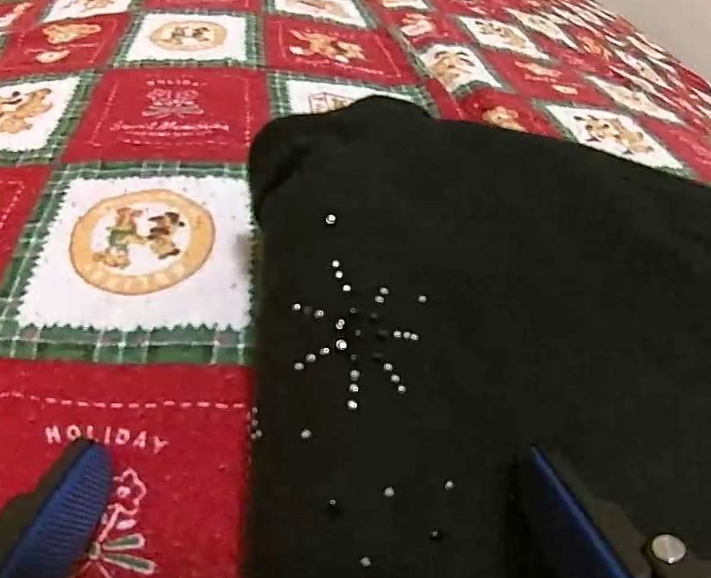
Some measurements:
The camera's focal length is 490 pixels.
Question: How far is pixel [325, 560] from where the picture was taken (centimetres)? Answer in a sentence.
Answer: Along the camera's viewing axis, pixel [325, 560] is 8.5 cm out.

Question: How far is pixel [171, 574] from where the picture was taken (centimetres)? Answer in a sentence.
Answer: Along the camera's viewing axis, pixel [171, 574] is 8.9 cm out.

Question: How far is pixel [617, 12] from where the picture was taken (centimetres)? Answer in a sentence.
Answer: Along the camera's viewing axis, pixel [617, 12] is 166.7 cm out.

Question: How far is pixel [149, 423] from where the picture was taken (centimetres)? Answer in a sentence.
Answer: Along the camera's viewing axis, pixel [149, 423] is 11.1 cm out.

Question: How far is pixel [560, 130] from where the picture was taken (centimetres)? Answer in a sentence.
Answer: Along the camera's viewing axis, pixel [560, 130] is 26.1 cm out.

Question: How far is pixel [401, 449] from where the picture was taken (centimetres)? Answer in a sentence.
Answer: Along the camera's viewing axis, pixel [401, 449] is 9.8 cm out.

